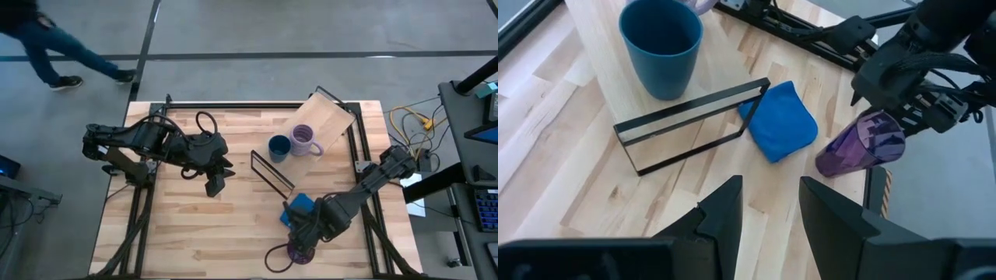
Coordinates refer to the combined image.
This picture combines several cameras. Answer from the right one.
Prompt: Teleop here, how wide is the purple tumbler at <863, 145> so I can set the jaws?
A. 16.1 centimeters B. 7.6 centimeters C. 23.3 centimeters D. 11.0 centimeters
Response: B. 7.6 centimeters

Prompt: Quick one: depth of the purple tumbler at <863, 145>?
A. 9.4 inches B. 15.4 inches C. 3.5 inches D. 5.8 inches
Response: B. 15.4 inches

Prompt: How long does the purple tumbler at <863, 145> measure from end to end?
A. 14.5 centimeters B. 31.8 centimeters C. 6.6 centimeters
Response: A. 14.5 centimeters

